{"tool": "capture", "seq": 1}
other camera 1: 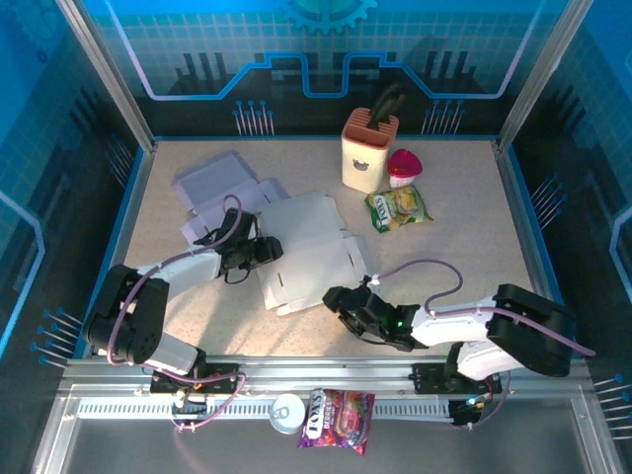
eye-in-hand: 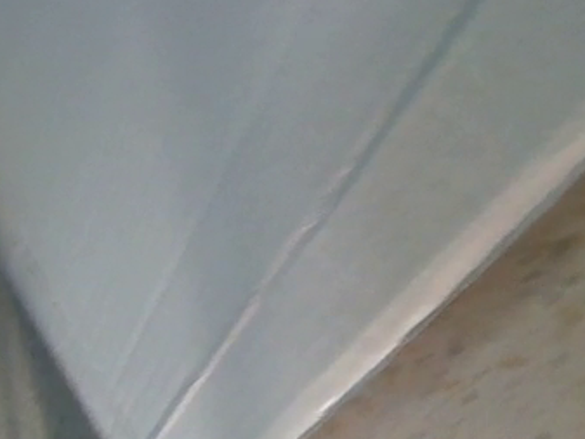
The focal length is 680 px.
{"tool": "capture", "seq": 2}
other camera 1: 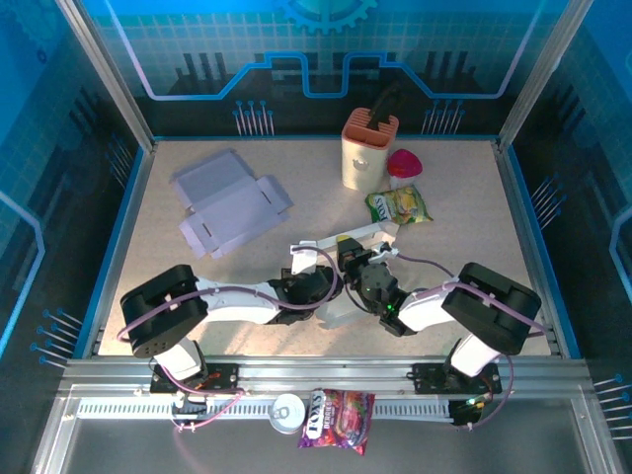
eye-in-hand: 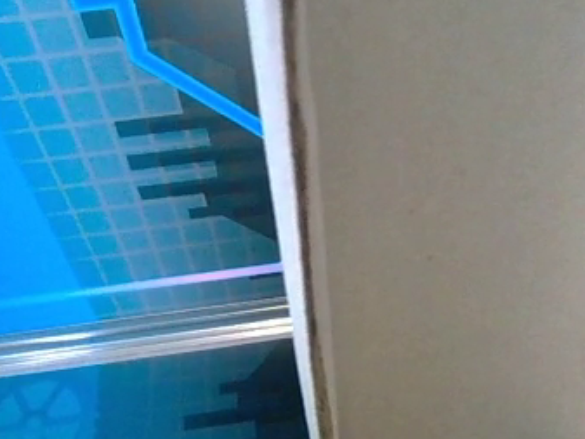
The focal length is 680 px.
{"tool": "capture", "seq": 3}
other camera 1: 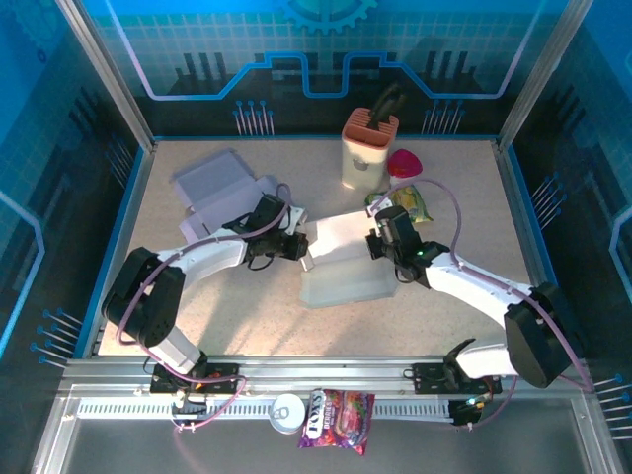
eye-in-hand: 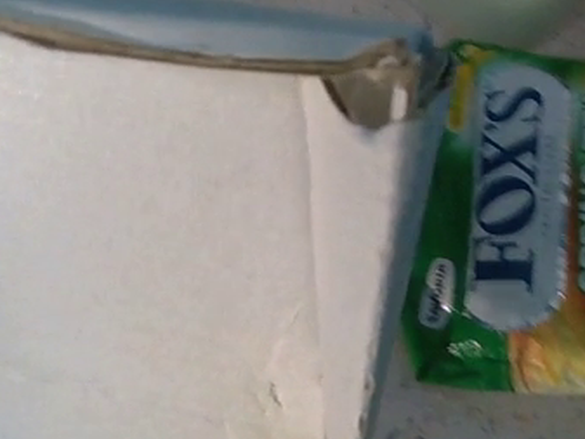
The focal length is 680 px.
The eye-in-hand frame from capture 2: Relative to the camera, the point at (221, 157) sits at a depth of 70.2 centimeters.
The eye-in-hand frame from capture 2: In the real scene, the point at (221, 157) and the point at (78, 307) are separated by 30.3 centimeters, point to point.
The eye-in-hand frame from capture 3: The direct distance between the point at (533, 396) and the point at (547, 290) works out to 3.7 centimeters.
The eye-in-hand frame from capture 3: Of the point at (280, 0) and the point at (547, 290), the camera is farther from the point at (280, 0).
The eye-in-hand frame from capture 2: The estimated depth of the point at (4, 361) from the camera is 86.8 centimeters.
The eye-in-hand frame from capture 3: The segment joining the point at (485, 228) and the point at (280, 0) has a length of 12.7 centimeters.
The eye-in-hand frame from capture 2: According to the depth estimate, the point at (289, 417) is 80.1 centimeters from the camera.
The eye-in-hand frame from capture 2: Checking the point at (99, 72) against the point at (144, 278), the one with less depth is the point at (99, 72).
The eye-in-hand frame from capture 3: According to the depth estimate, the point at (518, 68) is 24.3 centimeters from the camera.
